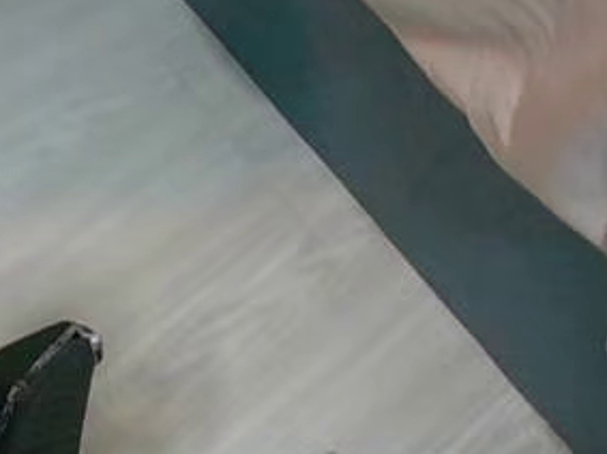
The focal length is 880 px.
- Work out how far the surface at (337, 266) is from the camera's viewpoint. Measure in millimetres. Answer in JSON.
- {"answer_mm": 638}
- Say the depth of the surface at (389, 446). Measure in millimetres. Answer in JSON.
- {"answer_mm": 591}
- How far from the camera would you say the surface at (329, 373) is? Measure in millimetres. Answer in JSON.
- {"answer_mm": 606}
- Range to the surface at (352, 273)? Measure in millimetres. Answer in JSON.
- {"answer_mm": 638}
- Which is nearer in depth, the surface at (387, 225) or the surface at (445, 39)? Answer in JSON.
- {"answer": "surface at (445, 39)"}
